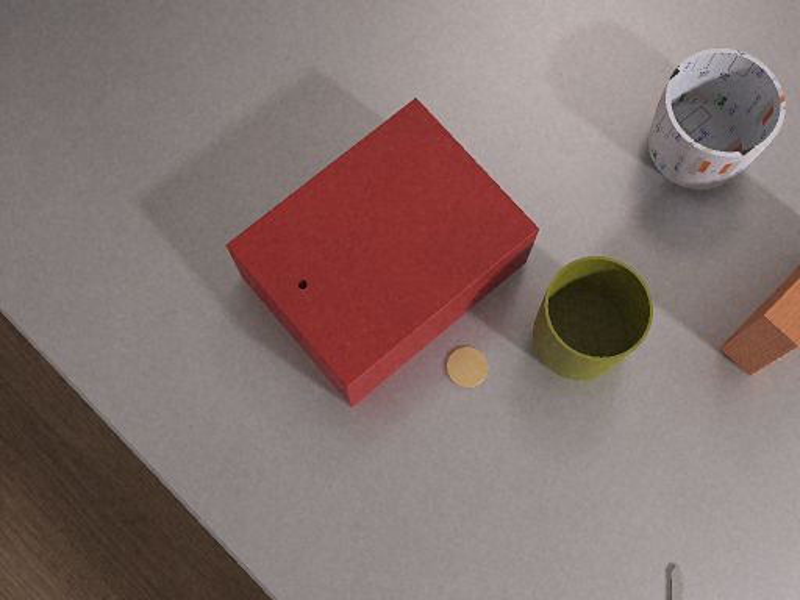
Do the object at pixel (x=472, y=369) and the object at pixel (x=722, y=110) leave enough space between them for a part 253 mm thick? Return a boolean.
false
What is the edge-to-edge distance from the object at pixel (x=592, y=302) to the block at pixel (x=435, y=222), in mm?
21
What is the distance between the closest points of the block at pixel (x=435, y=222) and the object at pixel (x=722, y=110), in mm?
85
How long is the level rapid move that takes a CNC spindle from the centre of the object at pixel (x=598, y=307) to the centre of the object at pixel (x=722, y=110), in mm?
125
